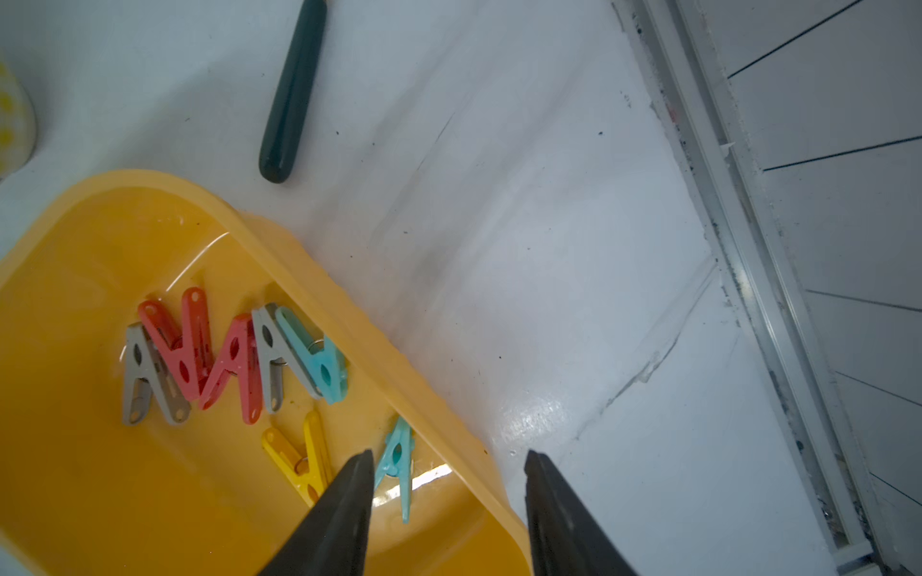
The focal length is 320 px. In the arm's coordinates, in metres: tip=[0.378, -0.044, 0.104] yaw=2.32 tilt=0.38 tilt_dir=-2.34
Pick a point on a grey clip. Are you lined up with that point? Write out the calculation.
Grey clip: at (149, 378)
Where the gripper would land: (456, 369)
Error right in the picture ≈ -0.167 m
Error up in the picture ≈ -0.003 m
Picture right, in the arm's axes = (cos(yaw), sin(yaw)) = (cos(2.32), sin(2.32)) = (-0.681, 0.732)
Picture up, in the arm's axes = (-sin(yaw), cos(yaw)) = (-0.732, -0.681)
Move = error right × picture right + error up × picture up = -0.167 × (-0.681, 0.732) + (-0.003) × (-0.732, -0.681) = (0.116, -0.120) m
Target = tip + move = (0.378, -0.044) + (0.116, -0.120) = (0.494, -0.164) m
Length of the move = √(0.116² + (-0.120)²) = 0.167 m
Lined up (within 0.02 m)? 0.167 ≥ 0.02, so no
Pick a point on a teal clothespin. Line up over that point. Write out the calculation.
Teal clothespin: at (324, 363)
Where the gripper would land: (456, 369)
Error right in the picture ≈ -0.070 m
Error up in the picture ≈ 0.007 m
Picture right, in the arm's axes = (cos(yaw), sin(yaw)) = (cos(2.32), sin(2.32)) = (-0.681, 0.732)
Picture up, in the arm's axes = (-sin(yaw), cos(yaw)) = (-0.732, -0.681)
Move = error right × picture right + error up × picture up = -0.070 × (-0.681, 0.732) + 0.007 × (-0.732, -0.681) = (0.043, -0.056) m
Target = tip + move = (0.378, -0.044) + (0.043, -0.056) = (0.421, -0.100) m
Length of the move = √(0.043² + (-0.056)²) = 0.071 m
Lined up already (within 0.02 m)? 0.071 ≥ 0.02, so no
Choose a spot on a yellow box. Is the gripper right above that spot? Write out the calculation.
Yellow box: at (151, 497)
Where the gripper would land: (456, 369)
Error right in the picture ≈ -0.165 m
Error up in the picture ≈ -0.063 m
Picture right, in the arm's axes = (cos(yaw), sin(yaw)) = (cos(2.32), sin(2.32)) = (-0.681, 0.732)
Picture up, in the arm's axes = (-sin(yaw), cos(yaw)) = (-0.732, -0.681)
Move = error right × picture right + error up × picture up = -0.165 × (-0.681, 0.732) + (-0.063) × (-0.732, -0.681) = (0.158, -0.078) m
Target = tip + move = (0.378, -0.044) + (0.158, -0.078) = (0.536, -0.122) m
Length of the move = √(0.158² + (-0.078)²) = 0.176 m
Lined up (within 0.02 m)? 0.176 ≥ 0.02, so no
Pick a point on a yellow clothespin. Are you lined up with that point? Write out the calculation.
Yellow clothespin: at (309, 473)
Where the gripper would land: (456, 369)
Error right in the picture ≈ -0.082 m
Error up in the picture ≈ -0.053 m
Picture right, in the arm's axes = (cos(yaw), sin(yaw)) = (cos(2.32), sin(2.32)) = (-0.681, 0.732)
Picture up, in the arm's axes = (-sin(yaw), cos(yaw)) = (-0.732, -0.681)
Move = error right × picture right + error up × picture up = -0.082 × (-0.681, 0.732) + (-0.053) × (-0.732, -0.681) = (0.095, -0.024) m
Target = tip + move = (0.378, -0.044) + (0.095, -0.024) = (0.473, -0.068) m
Length of the move = √(0.095² + (-0.024)²) = 0.098 m
Lined up (within 0.02 m)? 0.098 ≥ 0.02, so no
